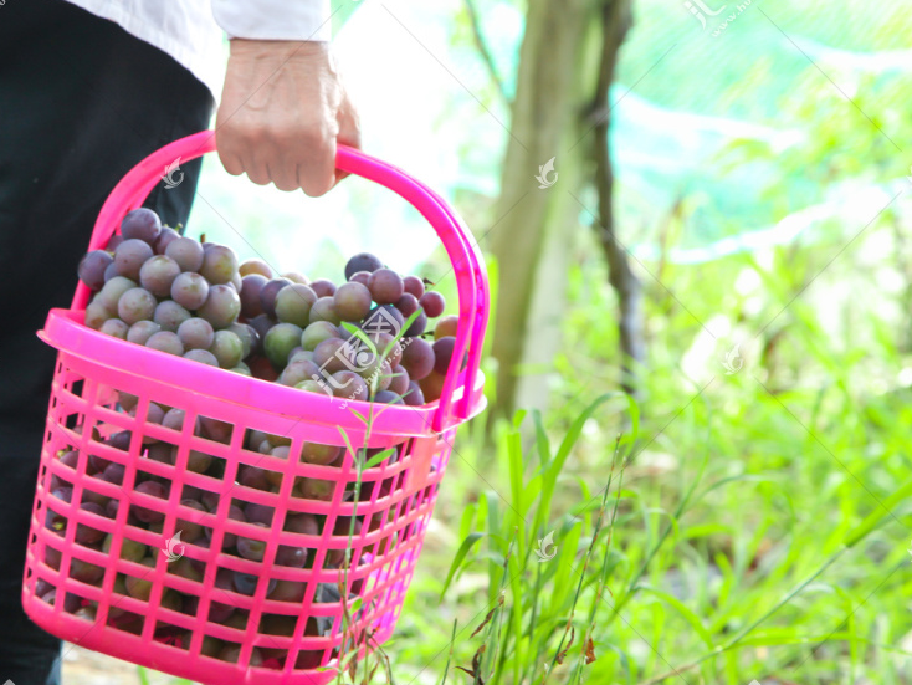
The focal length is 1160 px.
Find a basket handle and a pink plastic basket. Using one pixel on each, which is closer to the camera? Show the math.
Basket handle: at (388, 179), depth ≈ 75.4 cm
Pink plastic basket: at (236, 405), depth ≈ 66.4 cm
Comparison: 66.4 < 75.4
Answer: pink plastic basket
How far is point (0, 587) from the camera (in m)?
0.845
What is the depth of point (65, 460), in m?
0.727
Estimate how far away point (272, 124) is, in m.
0.729
